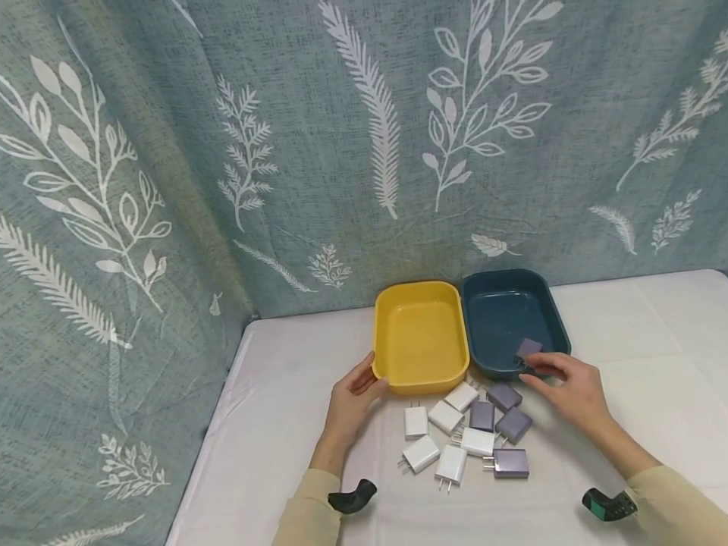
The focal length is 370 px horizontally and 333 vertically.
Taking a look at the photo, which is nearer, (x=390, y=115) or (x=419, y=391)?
(x=390, y=115)

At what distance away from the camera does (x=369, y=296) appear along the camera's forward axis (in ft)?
2.60

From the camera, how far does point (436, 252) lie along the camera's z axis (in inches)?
27.23

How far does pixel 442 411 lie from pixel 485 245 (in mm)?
326

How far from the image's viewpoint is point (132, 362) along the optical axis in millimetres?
513

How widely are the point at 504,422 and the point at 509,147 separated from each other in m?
0.46

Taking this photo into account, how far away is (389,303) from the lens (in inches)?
29.26

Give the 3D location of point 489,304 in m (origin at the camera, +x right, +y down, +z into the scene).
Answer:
(0.256, 0.072, 0.740)

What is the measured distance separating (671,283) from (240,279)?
2.829 ft

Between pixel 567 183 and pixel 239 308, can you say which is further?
pixel 239 308

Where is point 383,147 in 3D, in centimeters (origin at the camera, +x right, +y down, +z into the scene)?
(2.7, -18.7, 50.1)

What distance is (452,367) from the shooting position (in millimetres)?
653

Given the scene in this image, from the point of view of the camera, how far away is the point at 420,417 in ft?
1.93

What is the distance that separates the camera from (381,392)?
592mm

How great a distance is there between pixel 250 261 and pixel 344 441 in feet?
1.23

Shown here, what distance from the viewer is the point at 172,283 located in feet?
1.85

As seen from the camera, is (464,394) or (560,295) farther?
(560,295)

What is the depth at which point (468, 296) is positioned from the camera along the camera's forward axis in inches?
30.41

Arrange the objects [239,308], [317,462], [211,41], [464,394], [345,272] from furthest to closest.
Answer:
[239,308] → [345,272] → [464,394] → [317,462] → [211,41]

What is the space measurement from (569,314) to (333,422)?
0.49 metres

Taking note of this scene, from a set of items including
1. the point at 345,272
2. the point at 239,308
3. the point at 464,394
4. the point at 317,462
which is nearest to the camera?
the point at 317,462

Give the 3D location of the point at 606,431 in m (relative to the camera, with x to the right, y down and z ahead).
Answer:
(0.296, 0.216, 0.428)

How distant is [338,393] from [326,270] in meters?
0.24
